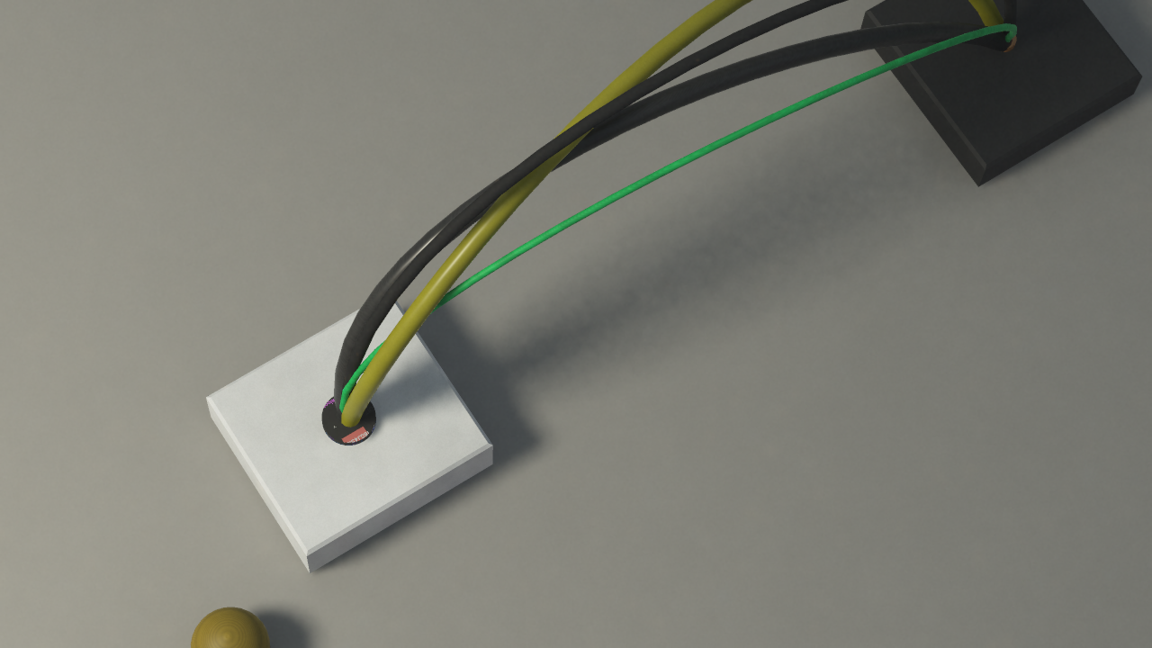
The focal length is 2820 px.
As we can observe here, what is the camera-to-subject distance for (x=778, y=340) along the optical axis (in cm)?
162.6

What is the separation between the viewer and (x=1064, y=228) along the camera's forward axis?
1658mm

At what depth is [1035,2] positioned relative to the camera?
1.681 metres

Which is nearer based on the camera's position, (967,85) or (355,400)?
(355,400)

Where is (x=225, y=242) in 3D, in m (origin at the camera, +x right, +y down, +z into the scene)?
(-0.203, -0.047, 1.637)

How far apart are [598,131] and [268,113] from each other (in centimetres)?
28.6

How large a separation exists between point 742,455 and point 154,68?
1.374 ft

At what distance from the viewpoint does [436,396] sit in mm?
1567

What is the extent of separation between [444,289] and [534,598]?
208 millimetres

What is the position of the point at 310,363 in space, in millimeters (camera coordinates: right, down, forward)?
(-148, 22, 1572)

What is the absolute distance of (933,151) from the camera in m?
1.674

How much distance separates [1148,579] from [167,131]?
622 millimetres

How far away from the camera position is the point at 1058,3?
5.516 feet

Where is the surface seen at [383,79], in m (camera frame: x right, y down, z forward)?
(-0.114, -0.145, 1.678)

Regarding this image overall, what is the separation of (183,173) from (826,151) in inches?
14.92

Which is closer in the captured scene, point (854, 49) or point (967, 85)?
point (854, 49)

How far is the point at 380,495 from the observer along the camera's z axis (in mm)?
1545

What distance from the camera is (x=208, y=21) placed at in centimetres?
168.8

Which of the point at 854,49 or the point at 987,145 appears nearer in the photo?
the point at 854,49

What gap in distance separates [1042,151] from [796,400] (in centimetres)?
21.9

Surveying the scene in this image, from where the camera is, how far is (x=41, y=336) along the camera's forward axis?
63.45 inches
